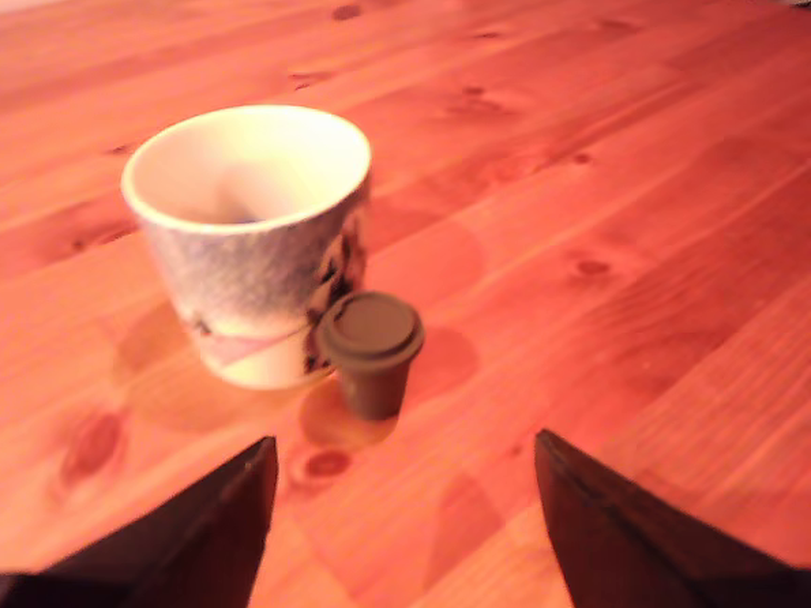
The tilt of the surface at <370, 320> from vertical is 88°.
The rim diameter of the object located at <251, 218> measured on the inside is 7.9 centimeters.
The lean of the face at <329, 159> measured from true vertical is 14°.
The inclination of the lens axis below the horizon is 43°.
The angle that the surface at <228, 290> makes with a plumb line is 4°.
